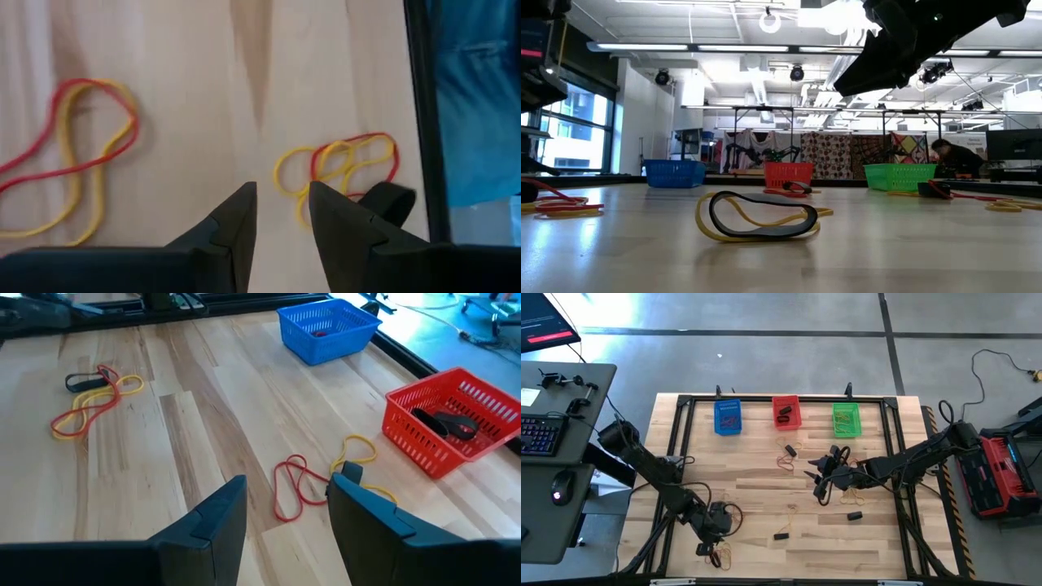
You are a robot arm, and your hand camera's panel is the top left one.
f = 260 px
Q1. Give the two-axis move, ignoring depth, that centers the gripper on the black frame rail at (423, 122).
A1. Right: 112 mm; up: 6 mm

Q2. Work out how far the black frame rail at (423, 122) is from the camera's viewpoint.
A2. 199 mm

